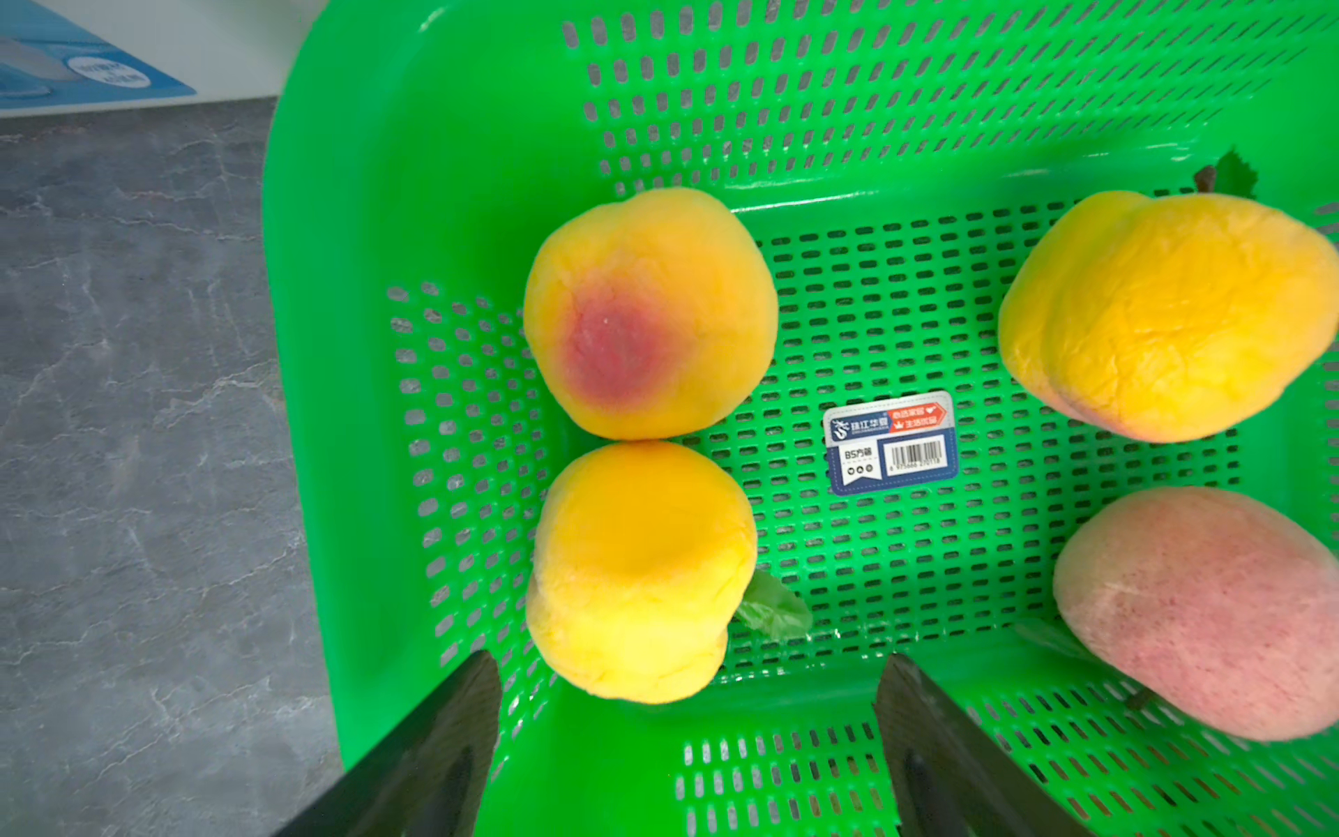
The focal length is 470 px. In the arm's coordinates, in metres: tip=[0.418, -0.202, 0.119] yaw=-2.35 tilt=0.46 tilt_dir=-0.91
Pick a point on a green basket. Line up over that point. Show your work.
Green basket: at (904, 132)
Going straight down, the gripper lands at: (672, 623)
Gap right in the image: about 0.086 m
Gap up in the image: about 0.144 m
Image right, in the arm's axes = (cos(yaw), sin(yaw)) = (cos(-2.35), sin(-2.35)) = (-0.703, -0.711)
Image up, in the arm's axes = (-sin(yaw), cos(yaw)) = (0.711, -0.703)
Move = gap right * image right + gap up * image up = 0.086 * (-0.703, -0.711) + 0.144 * (0.711, -0.703) = (0.042, -0.162) m
Target = tip + move = (0.418, -0.202) + (0.042, -0.162) = (0.460, -0.364) m
Distance to move = sqrt(0.042^2 + (-0.162)^2) = 0.167 m
Lined up before moving (within 0.02 m)? 0.167 >= 0.02, so no
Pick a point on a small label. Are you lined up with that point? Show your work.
Small label: at (890, 440)
Going straight down, the gripper lands at: (672, 623)
Gap right in the image: about 0.096 m
Gap up in the image: about 0.038 m
Image right, in the arm's axes = (cos(yaw), sin(yaw)) = (cos(-2.35), sin(-2.35)) = (-0.703, -0.711)
Image up, in the arm's axes = (-sin(yaw), cos(yaw)) = (0.711, -0.703)
Move = gap right * image right + gap up * image up = 0.096 * (-0.703, -0.711) + 0.038 * (0.711, -0.703) = (-0.040, -0.095) m
Target = tip + move = (0.418, -0.202) + (-0.040, -0.095) = (0.378, -0.297) m
Distance to move = sqrt((-0.040)^2 + (-0.095)^2) = 0.103 m
Lined up (within 0.02 m)? 0.103 >= 0.02, so no
